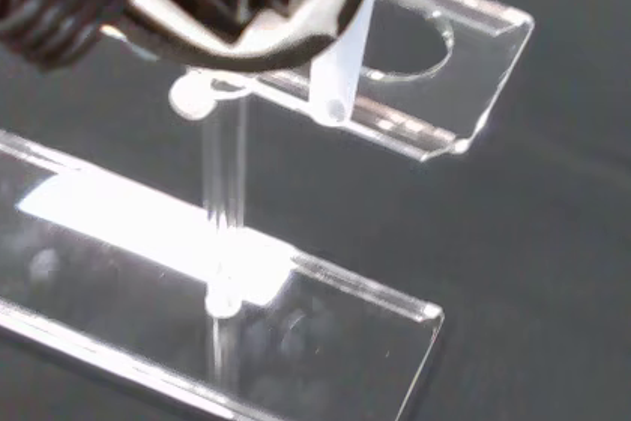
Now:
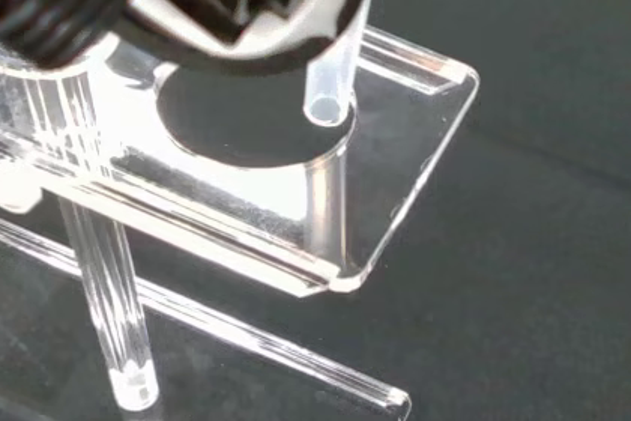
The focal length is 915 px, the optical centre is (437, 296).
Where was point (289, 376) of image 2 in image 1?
[341, 295]
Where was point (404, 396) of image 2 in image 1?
[437, 311]
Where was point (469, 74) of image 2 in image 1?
[526, 20]
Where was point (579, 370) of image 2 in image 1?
[577, 299]
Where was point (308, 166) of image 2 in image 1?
[417, 79]
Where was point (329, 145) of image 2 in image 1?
[430, 67]
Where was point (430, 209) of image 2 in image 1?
[450, 171]
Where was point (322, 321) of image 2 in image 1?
[366, 255]
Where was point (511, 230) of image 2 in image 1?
[517, 190]
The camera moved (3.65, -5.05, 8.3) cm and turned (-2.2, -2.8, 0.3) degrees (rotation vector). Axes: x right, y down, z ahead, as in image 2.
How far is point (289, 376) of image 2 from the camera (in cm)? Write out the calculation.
In image 1: (341, 295)
Lens distortion: small
Without the rotation = (341, 295) rotated by (2.2, 2.8, -0.3) degrees = (386, 260)
Parallax in y = 260 - 376 = -116 px
Pixels from centre = 260 - 296 = -36 px
Depth = (focal length * move down - pixels from centre * move ahead) / parallax = (915 * (-5.05) - (-36) * 8.3) / (-116) = (-4620.75 - (-298.8)) / (-116) = -4321.95 / (-116) = 37.3 cm
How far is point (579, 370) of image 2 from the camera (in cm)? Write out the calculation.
In image 1: (577, 299)
Lens distortion: small
Without the rotation = (577, 299) rotated by (2.2, 2.8, -0.3) degrees = (623, 263)
Parallax in y = 263 - 370 = -107 px
Pixels from centre = 263 - 296 = -33 px
Depth = (focal length * move down - pixels from centre * move ahead) / parallax = (915 * (-5.05) - (-33) * 8.3) / (-107) = (-4620.75 - (-273.9)) / (-107) = -4346.85 / (-107) = 40.6 cm
